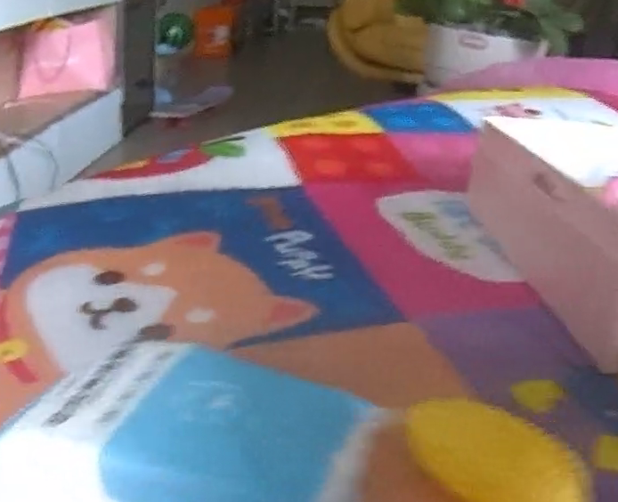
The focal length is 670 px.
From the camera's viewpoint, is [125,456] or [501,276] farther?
[501,276]

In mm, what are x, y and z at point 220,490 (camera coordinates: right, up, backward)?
(-23, -57, -155)

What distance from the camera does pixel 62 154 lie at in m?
1.96

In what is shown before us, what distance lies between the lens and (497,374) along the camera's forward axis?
0.27 metres

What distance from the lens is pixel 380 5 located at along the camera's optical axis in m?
1.95

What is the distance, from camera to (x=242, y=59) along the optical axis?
4.08m

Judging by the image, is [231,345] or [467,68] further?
[467,68]

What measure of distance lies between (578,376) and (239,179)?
28.5 centimetres

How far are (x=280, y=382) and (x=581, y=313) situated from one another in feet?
0.53

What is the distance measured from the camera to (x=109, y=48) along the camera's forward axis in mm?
2243

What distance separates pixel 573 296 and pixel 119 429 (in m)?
0.21

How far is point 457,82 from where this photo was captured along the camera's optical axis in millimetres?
1065

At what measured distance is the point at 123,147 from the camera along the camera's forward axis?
238.3cm

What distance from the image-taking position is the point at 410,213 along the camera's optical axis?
0.43 meters

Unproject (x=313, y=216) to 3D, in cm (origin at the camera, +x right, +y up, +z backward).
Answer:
(0.2, 2.2, -42.0)

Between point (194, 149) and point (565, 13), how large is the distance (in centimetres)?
107.6

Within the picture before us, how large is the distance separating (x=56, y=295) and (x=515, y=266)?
9.71 inches

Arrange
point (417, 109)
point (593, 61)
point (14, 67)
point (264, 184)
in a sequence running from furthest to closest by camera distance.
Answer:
point (14, 67) > point (593, 61) > point (417, 109) > point (264, 184)

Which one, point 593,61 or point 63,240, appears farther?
point 593,61

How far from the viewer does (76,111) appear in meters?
2.02

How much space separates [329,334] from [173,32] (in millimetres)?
2836

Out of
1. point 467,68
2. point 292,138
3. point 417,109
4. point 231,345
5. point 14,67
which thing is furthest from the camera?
point 14,67

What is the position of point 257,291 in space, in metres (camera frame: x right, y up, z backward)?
(-0.025, -0.019, -0.332)
